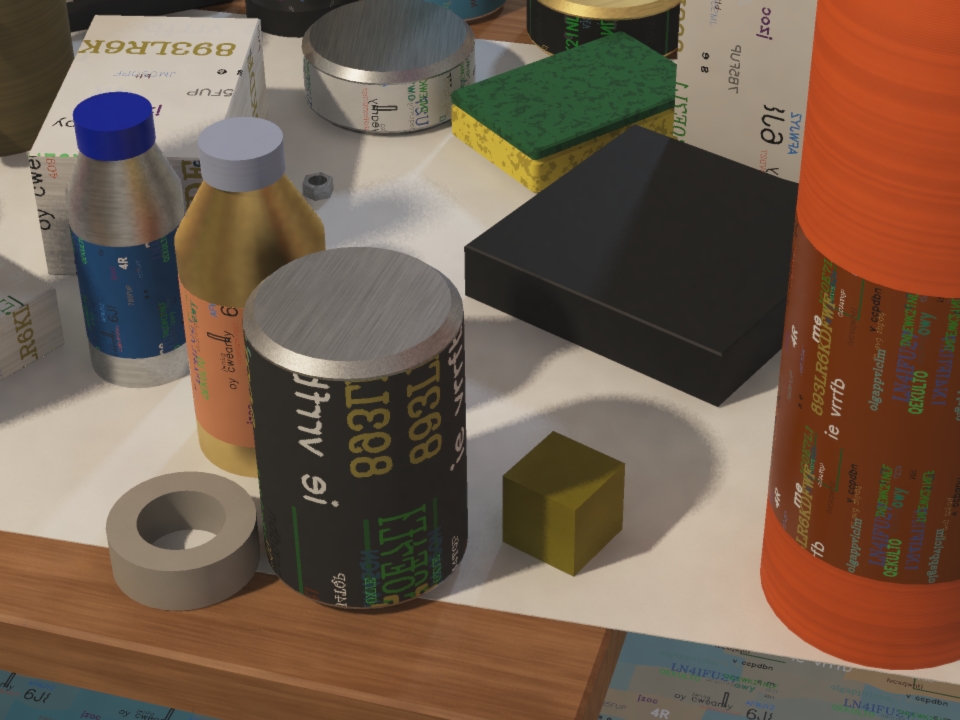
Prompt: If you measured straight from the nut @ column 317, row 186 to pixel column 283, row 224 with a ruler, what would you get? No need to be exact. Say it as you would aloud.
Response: twenty-one centimetres

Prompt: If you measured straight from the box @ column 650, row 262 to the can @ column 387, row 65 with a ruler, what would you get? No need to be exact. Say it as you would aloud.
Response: nineteen centimetres

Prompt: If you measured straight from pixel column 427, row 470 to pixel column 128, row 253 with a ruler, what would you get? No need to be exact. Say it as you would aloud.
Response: seventeen centimetres

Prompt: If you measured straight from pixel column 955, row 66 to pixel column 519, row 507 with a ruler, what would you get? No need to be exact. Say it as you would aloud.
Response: twenty-five centimetres

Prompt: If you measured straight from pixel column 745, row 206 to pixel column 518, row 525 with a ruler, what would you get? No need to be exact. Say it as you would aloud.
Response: twenty-one centimetres

